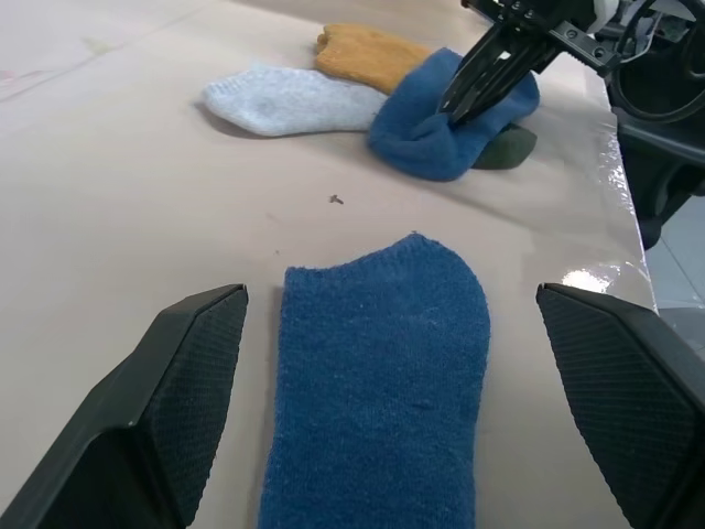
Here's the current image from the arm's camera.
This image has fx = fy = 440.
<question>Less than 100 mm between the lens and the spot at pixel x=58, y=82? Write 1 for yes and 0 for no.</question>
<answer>0</answer>
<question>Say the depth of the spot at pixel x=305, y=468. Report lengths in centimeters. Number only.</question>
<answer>12.0</answer>
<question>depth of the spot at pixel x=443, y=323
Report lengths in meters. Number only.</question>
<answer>0.164</answer>
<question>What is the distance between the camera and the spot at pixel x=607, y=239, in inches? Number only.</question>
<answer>9.6</answer>
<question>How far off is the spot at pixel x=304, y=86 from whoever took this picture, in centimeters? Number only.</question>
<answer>28.3</answer>
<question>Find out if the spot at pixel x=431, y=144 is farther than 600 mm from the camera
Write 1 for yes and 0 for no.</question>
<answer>0</answer>
